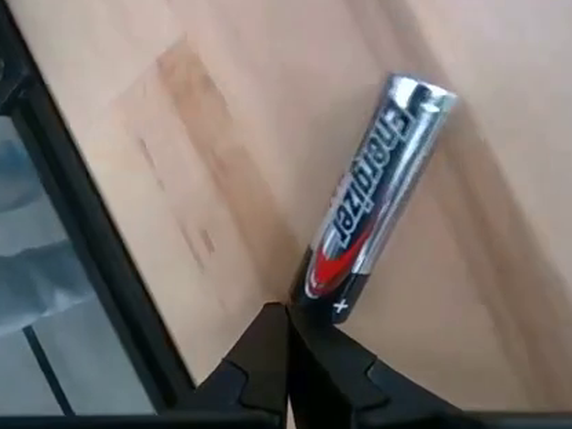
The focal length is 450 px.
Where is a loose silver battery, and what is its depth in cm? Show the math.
Location: (372, 203)
Edges: (323, 301), (425, 82)
Apparent size = √((425 - 323)² + (301 - 82)²) = 242 px
True size ≈ 4.7 cm
Distance = focal length · true size / apparent size = 450 · 4.7 / 242 = 8.7 cm
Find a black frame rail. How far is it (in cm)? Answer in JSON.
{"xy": [102, 250], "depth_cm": 13.0}
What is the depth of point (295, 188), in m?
0.099
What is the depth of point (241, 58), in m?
0.098
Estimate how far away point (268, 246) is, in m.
0.105
